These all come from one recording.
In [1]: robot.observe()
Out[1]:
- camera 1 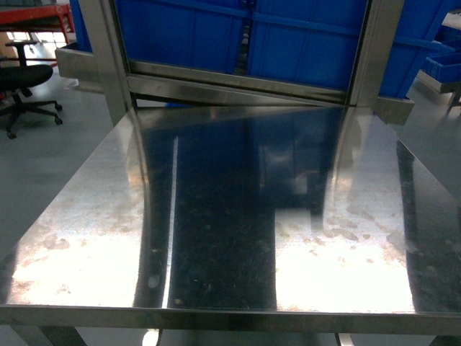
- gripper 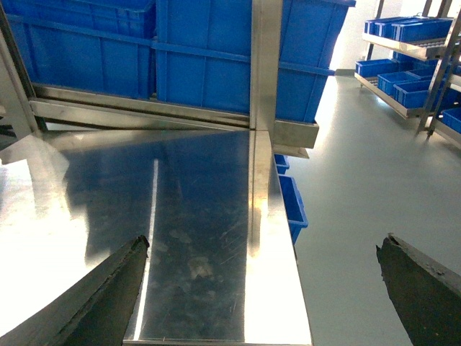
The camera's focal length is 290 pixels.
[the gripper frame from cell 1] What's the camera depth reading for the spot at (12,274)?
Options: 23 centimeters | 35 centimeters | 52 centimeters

35 centimeters

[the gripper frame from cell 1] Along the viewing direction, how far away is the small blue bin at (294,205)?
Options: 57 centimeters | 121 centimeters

121 centimeters

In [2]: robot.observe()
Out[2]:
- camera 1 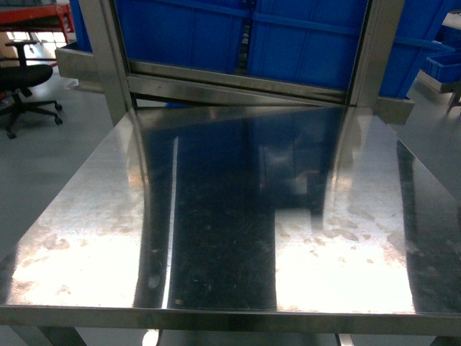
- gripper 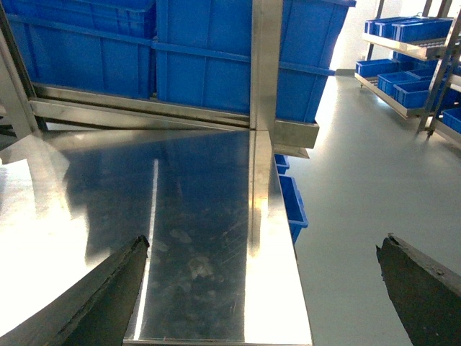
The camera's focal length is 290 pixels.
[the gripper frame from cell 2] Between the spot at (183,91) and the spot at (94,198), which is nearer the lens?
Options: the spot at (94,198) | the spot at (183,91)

the spot at (94,198)

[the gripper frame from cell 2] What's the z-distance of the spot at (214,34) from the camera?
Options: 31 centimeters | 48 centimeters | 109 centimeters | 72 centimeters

72 centimeters

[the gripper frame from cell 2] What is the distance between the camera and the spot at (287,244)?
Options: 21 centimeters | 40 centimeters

40 centimeters

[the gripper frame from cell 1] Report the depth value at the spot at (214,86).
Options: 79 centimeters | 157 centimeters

79 centimeters

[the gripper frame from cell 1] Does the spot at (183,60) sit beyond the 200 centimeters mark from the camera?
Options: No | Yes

No

